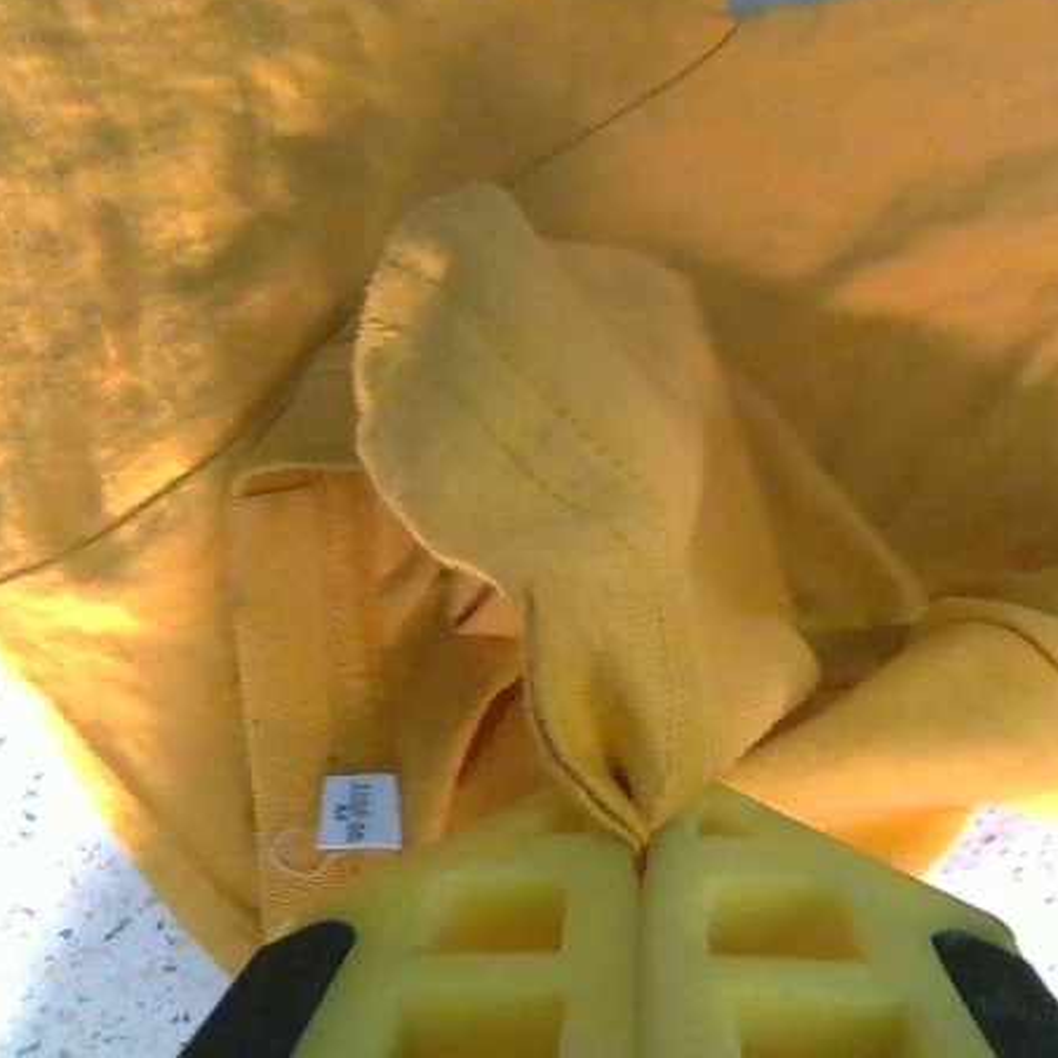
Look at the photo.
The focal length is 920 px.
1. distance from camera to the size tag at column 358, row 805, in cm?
The size tag at column 358, row 805 sits about 17.4 cm away.
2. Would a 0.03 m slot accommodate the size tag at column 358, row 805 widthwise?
yep
